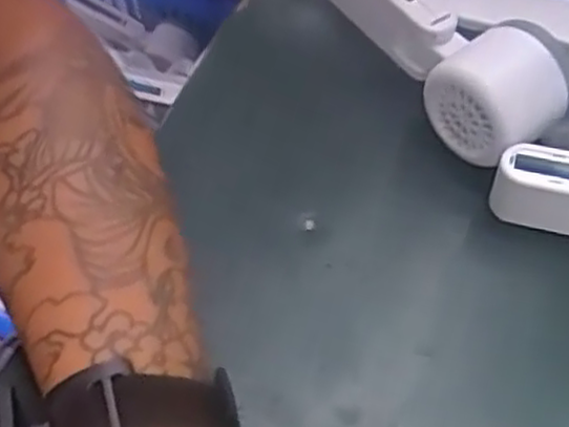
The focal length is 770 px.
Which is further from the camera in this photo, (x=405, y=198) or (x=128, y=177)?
(x=405, y=198)

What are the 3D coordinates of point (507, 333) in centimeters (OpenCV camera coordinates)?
(10.2, 5.5, 35.4)

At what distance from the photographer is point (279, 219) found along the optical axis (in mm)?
383

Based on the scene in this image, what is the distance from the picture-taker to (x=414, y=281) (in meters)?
0.364

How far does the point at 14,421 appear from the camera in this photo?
0.279 meters

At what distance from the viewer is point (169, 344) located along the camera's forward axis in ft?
0.903

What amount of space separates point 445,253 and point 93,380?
0.606ft

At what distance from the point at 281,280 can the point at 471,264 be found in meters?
0.092

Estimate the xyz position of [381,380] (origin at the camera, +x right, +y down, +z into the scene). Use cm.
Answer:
(4.2, 7.2, 33.8)

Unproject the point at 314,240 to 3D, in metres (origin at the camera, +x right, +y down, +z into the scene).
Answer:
(0.015, 0.013, 0.375)

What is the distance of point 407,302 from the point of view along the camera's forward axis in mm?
357

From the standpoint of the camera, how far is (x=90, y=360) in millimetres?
267

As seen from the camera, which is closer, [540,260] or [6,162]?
[6,162]

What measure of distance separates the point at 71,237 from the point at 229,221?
0.107 meters

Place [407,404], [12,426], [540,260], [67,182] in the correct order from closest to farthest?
[12,426]
[67,182]
[407,404]
[540,260]

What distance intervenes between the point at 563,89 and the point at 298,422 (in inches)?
7.88

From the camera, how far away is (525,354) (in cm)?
35.0

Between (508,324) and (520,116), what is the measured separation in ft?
0.326

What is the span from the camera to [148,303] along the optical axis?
28.4 centimetres

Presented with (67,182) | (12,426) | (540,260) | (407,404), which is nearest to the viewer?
(12,426)

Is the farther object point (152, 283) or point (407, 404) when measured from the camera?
point (407, 404)

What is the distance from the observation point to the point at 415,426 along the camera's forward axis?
33.2 centimetres

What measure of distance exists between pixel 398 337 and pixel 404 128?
11.4 cm
